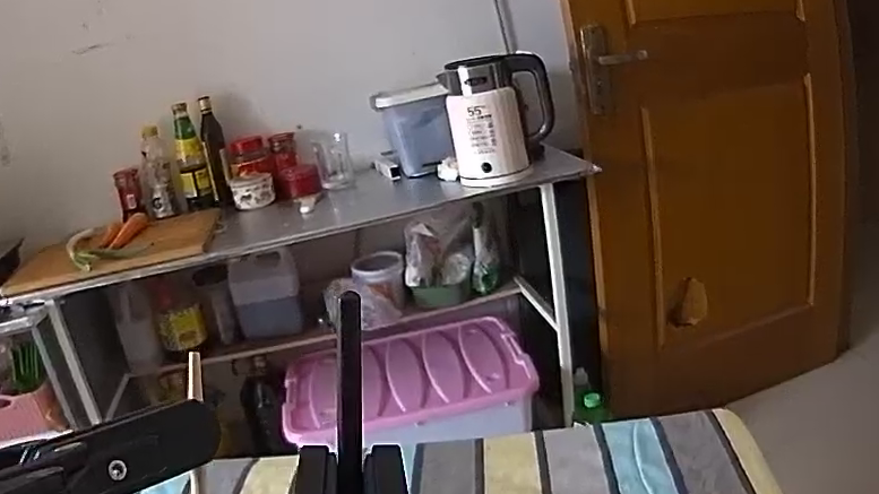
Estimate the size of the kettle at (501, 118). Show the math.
Actual size ≈ 23.9 cm
Opposite edges: (487, 56), (515, 179)
Size in pixels = √((515 − 487)² + (179 − 56)²) = 126 px
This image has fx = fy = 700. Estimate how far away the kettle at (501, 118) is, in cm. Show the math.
Distance from the camera = focal length × actual size / size in pixels = 700 × 23.9 / 126 = 132.8 cm
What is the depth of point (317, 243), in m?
1.715
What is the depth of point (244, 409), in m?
1.757
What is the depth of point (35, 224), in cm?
168.4
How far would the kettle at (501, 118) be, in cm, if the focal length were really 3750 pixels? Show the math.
Distance from the camera = focal length × actual size / size in pixels = 3750 × 23.9 / 126 = 711.3 cm
